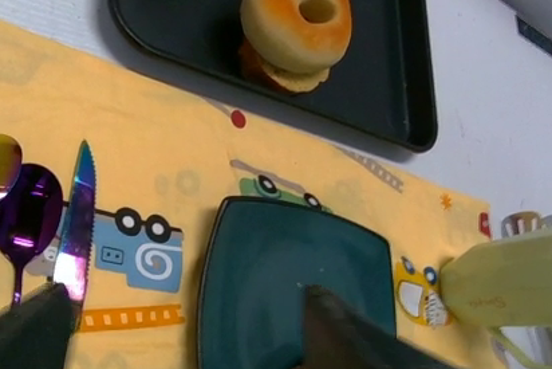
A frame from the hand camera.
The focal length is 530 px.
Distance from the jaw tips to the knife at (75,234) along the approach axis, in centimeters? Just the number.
11.8
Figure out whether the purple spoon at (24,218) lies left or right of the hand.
left
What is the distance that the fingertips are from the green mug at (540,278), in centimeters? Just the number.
37.4
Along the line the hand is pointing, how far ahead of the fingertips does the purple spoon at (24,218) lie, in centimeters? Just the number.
10.5
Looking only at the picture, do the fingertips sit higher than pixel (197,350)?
yes
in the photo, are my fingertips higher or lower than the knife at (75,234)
lower
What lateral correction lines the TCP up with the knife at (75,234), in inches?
left by 2.9
